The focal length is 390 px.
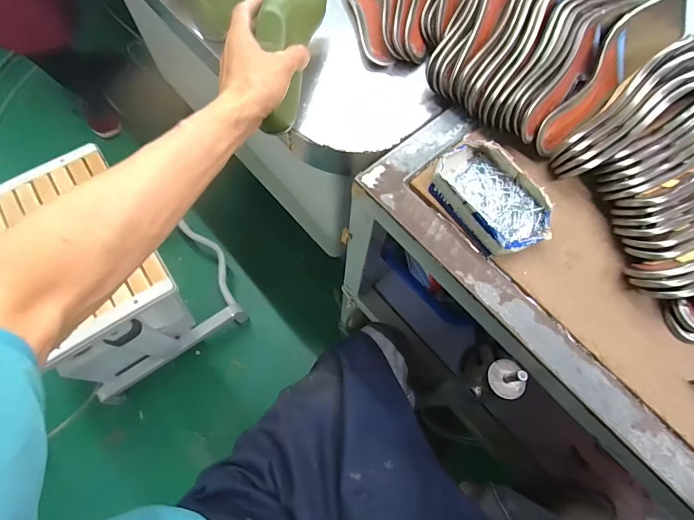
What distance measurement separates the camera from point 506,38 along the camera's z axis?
443 millimetres

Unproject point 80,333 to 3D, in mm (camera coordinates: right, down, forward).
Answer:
(-463, 127, 672)

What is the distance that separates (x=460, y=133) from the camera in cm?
46.1

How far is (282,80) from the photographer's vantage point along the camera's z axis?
1.187 feet

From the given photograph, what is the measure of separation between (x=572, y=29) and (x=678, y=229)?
9.61 inches

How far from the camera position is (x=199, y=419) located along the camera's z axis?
3.476 feet

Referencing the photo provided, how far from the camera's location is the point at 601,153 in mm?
400

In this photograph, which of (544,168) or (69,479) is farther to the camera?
(69,479)

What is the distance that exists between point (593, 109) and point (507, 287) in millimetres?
250

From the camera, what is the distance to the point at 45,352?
241 millimetres

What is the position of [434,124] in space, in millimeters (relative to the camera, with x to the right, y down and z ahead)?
(105, -163, 464)

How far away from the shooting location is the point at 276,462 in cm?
47.1

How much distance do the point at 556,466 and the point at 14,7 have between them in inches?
63.29

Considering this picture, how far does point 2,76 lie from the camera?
1.373 meters

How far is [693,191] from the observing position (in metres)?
0.397

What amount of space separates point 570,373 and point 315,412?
31.6cm

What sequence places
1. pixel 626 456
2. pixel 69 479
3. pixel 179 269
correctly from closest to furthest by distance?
pixel 626 456
pixel 69 479
pixel 179 269

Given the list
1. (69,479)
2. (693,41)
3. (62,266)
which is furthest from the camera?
(69,479)

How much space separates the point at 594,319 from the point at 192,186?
1.319 feet

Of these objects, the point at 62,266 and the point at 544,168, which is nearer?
the point at 62,266

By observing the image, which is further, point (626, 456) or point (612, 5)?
point (612, 5)

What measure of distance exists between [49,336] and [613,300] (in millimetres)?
478

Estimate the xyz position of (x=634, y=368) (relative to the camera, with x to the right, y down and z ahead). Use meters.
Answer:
(0.273, 0.104, 0.368)
